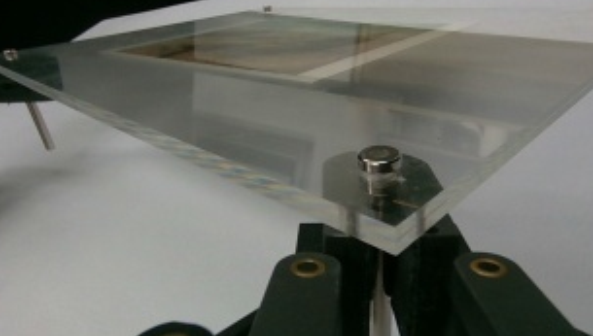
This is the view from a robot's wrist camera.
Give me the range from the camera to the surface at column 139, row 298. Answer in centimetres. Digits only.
19.6
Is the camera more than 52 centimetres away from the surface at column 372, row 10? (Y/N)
N
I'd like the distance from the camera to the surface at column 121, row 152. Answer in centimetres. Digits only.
31.4
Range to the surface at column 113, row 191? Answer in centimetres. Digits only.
27.7
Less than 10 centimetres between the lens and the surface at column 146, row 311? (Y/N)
N
